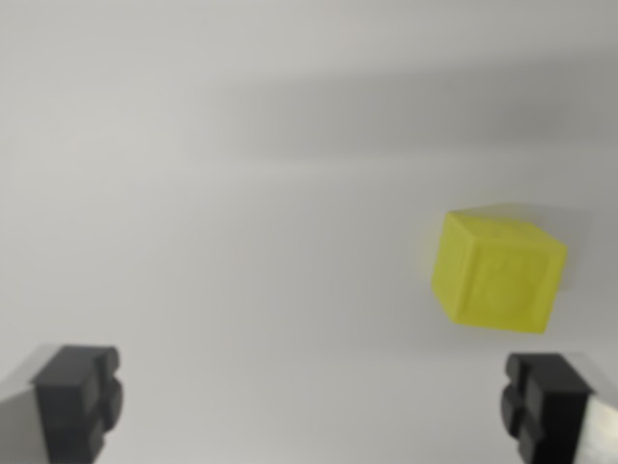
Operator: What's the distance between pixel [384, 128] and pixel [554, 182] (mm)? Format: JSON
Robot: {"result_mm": 115}
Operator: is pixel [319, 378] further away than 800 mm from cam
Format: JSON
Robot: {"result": false}
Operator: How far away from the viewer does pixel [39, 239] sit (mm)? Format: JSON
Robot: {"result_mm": 320}
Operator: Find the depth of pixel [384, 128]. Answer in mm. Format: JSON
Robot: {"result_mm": 303}
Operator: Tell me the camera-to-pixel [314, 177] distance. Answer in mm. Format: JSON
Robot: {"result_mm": 311}
